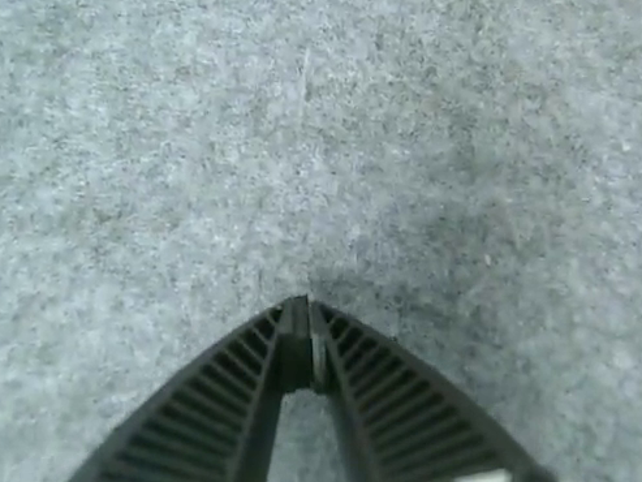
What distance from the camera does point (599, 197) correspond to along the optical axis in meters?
0.172

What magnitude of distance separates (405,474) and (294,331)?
0.150 feet

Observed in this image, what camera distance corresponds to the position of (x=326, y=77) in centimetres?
17.2

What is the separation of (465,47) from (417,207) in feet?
0.180

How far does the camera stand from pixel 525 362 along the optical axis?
0.521 feet

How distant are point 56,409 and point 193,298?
4.0cm

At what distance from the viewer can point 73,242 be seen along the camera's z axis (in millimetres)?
154

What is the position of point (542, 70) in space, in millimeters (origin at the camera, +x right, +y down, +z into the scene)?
(68, -52, 179)

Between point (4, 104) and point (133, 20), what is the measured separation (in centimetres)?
4.2

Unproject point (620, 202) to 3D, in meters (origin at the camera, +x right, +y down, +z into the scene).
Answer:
(0.088, -0.011, 0.172)

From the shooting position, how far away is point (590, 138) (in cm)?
17.5

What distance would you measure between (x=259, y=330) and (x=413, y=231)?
61 millimetres

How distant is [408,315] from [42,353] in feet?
0.300

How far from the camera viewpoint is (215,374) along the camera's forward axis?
0.104m

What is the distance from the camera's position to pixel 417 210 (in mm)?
165

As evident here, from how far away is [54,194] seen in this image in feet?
0.511

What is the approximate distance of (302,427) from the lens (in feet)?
0.477

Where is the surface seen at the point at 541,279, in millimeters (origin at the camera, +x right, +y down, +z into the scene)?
(61, 11, 164)
